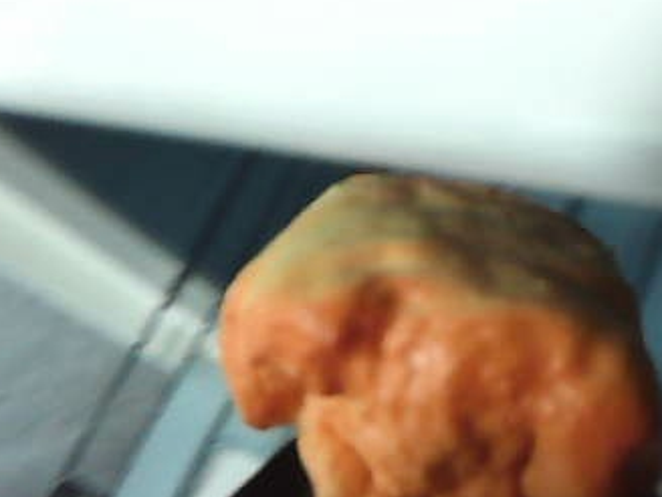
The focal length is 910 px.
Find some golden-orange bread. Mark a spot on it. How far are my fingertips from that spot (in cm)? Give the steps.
Where the fingertips would meet: pixel (443, 427), depth: about 12.3 cm
Golden-orange bread: pixel (440, 328), depth: about 8.1 cm
Forward = object depth - fingertip depth = 8.1 - 12.3 = -4.2 cm
Right of the fingertips: about -0.1 cm
Down from the fingertips: about -1.9 cm
Distance = sqrt(forward^2 + right^2 + down^2) = sqrt((-4.2)^2 + (-0.1)^2 + (-1.9)^2) = 4.6 cm
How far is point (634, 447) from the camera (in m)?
0.081
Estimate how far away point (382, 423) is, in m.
0.082
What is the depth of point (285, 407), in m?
0.089
